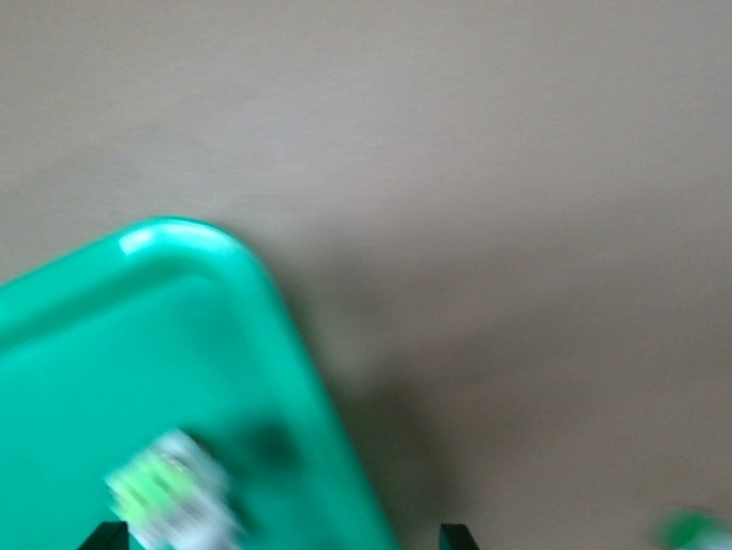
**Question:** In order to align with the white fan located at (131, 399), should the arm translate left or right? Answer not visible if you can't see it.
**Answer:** not visible

